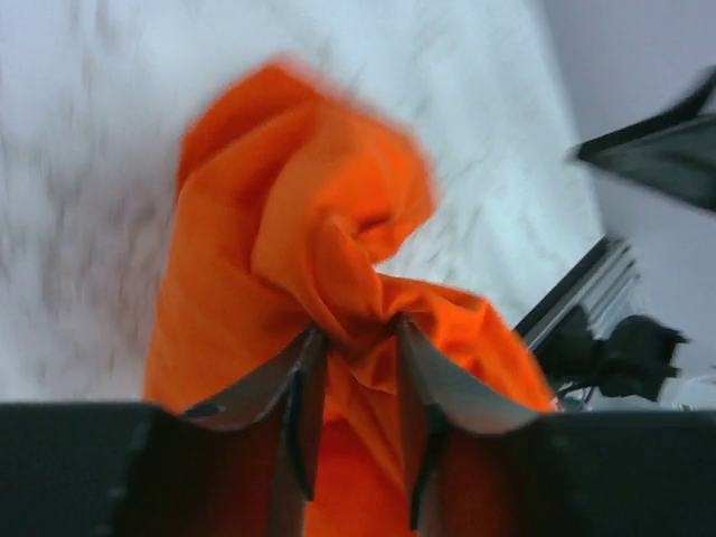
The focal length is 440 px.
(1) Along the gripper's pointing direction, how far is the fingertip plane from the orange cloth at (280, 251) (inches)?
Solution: 1.0
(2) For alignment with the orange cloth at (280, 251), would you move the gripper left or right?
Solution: left
